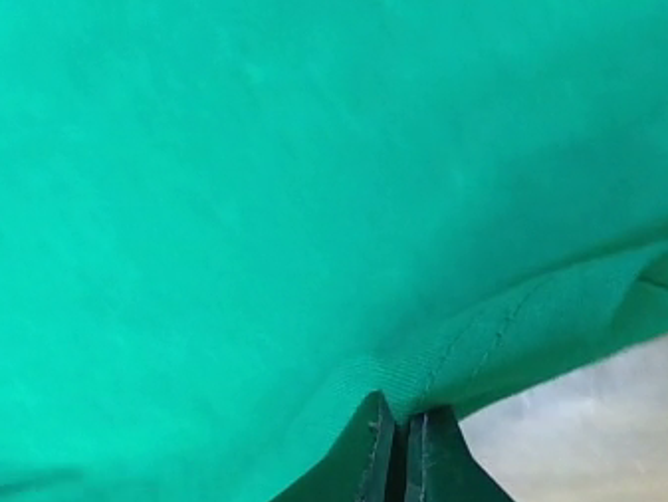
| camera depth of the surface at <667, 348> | 17.1 cm |
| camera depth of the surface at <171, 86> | 21.9 cm |
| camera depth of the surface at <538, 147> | 17.4 cm |
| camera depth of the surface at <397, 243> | 19.8 cm |
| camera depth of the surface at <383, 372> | 20.5 cm |
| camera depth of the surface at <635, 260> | 16.4 cm |
